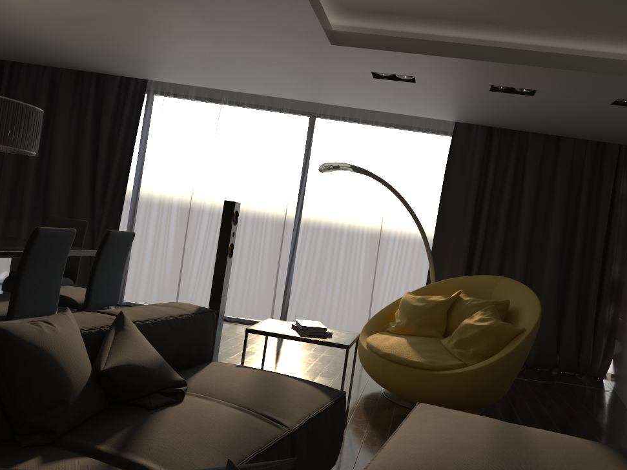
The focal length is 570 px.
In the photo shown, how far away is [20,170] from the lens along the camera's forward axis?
21.9 feet

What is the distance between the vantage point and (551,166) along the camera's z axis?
5.89 metres

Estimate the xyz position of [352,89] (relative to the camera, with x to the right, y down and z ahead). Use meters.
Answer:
(0.37, -1.34, 5.21)

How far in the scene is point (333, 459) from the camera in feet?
8.89

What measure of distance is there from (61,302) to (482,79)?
3.43 meters

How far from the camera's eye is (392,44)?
398 centimetres

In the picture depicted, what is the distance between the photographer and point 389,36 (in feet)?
13.1

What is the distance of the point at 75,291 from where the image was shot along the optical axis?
14.0 feet

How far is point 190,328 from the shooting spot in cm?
292

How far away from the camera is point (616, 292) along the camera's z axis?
228 inches

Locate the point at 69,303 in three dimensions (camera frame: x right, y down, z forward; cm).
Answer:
(-164, 46, 402)

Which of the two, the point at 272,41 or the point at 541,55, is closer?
the point at 541,55

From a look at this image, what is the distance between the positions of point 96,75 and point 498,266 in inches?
192

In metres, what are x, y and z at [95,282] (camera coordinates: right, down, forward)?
(-1.47, 0.32, 4.05)

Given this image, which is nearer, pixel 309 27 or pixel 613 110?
pixel 309 27

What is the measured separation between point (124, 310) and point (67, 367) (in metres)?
0.79

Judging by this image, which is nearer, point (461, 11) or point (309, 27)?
point (461, 11)

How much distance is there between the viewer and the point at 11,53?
6058 millimetres

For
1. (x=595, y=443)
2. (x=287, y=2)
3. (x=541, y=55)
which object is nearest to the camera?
(x=595, y=443)

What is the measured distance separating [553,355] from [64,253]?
4.84m

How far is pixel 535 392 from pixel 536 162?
237 centimetres

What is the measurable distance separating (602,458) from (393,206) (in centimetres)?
440

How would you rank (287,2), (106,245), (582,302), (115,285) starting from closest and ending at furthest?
(287,2)
(106,245)
(115,285)
(582,302)
